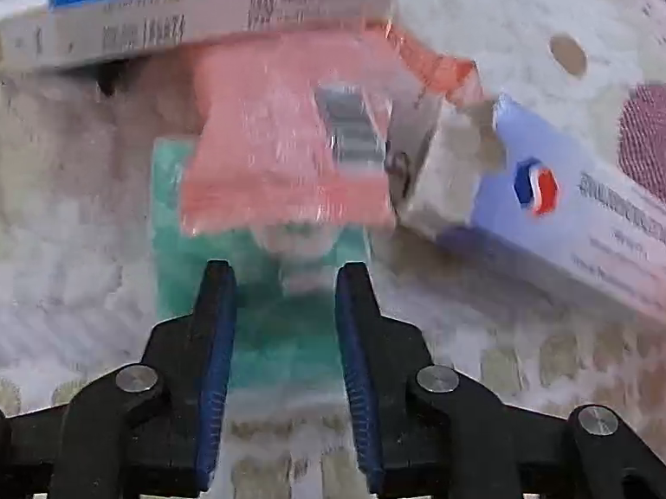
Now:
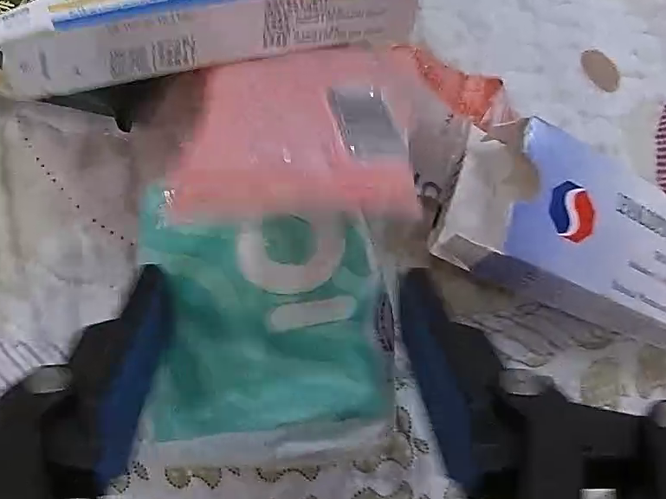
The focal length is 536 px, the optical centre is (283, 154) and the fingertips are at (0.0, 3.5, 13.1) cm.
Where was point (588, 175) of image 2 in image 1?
[553, 154]
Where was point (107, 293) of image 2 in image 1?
[91, 255]
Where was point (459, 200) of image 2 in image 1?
[428, 171]
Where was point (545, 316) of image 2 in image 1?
[506, 288]
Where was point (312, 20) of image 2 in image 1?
[295, 0]
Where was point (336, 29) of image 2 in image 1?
[318, 9]
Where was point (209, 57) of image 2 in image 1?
[196, 34]
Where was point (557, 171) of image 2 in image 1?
[523, 150]
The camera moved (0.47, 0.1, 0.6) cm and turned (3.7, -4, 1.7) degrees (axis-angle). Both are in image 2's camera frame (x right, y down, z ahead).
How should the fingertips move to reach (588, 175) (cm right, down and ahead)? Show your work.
Match in image 1: (553, 154)
Lens distortion: too large to triangulate
Depth by eye ~ 14.2 cm
Right of the camera ~ 9.2 cm
Down from the camera ~ 0.6 cm
Offset = (right, down, depth) - fingertips = (9.2, 0.6, 14.2) - (0.0, 3.5, 13.1) = (9.2, -2.9, 1.1) cm
Would the fingertips close on that exact spot? no
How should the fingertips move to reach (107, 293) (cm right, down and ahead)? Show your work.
Match in image 1: (91, 255)
Lens distortion: large, but it mostly cancels out here
With the camera's turn undone = (91, 255) rotated by (-3.7, 4, -1.7) degrees = (133, 294)
Shift in x = 133 - 107 = 26 px
Pixels from centre = 133 - 283 = -150 px
Depth = (focal length * move right - pixels from centre * move ahead) / shift = (536 * 0.47 - (-150) * 0.6) / 26 = (251.92 - (-90)) / 26 = 341.92 / 26 = 13.2 cm
Right of the camera ~ -4.6 cm
Down from the camera ~ 3.7 cm
Offset = (right, down, depth) - fingertips = (-4.6, 3.7, 13.2) - (0.0, 3.5, 13.1) = (-4.6, 0.2, 0.1) cm
Would the fingertips close on that exact spot? maybe
